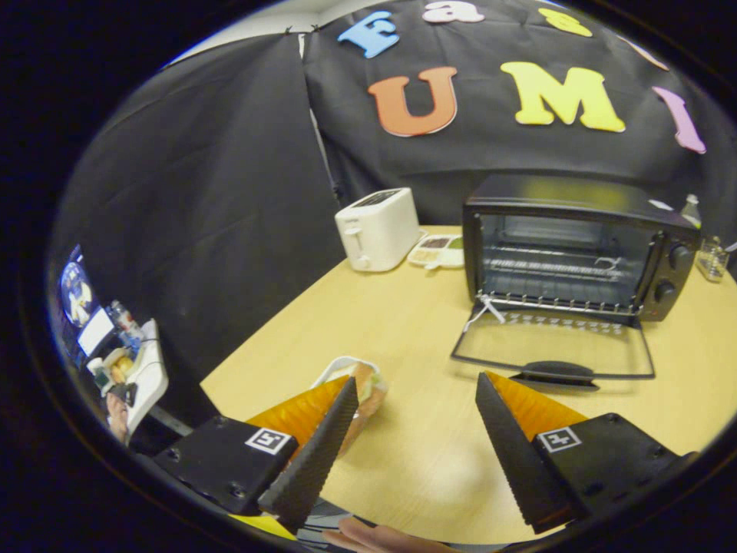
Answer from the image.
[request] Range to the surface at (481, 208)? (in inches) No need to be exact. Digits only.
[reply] 11
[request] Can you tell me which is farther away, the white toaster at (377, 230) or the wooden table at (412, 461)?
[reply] white toaster
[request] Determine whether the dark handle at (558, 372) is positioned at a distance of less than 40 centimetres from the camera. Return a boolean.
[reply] True
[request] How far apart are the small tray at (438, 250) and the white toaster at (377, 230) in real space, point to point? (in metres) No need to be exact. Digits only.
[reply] 0.16
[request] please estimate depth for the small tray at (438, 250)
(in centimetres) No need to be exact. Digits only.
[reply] 56
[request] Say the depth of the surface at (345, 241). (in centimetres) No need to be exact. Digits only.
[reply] 54
